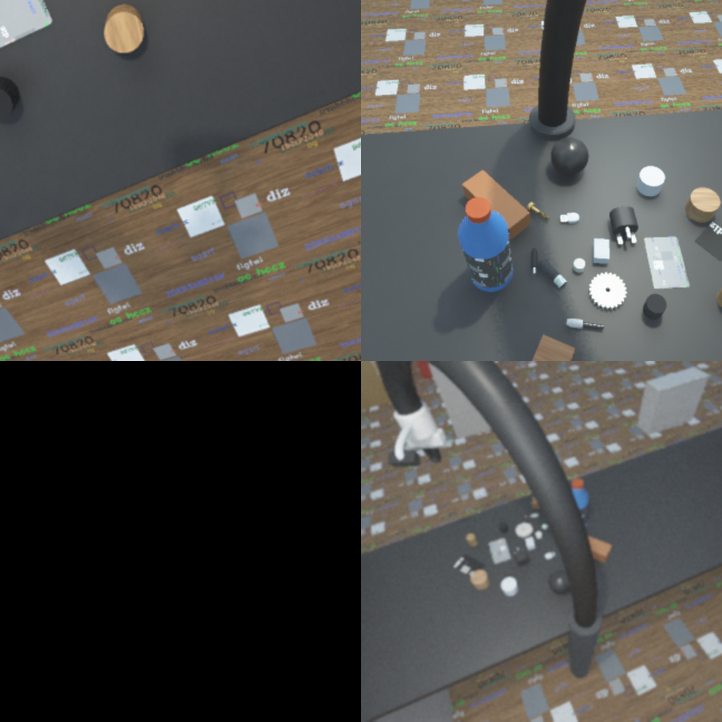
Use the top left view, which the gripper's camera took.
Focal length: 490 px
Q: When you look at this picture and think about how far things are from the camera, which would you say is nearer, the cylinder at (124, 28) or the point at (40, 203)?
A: The cylinder at (124, 28).
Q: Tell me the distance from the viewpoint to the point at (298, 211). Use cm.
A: 124.0 cm.
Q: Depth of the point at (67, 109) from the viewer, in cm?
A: 39.1 cm.
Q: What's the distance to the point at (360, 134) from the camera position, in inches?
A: 45.7 in.
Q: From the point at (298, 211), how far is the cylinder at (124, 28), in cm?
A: 97.5 cm.
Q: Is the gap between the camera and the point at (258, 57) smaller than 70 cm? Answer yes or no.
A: Yes.
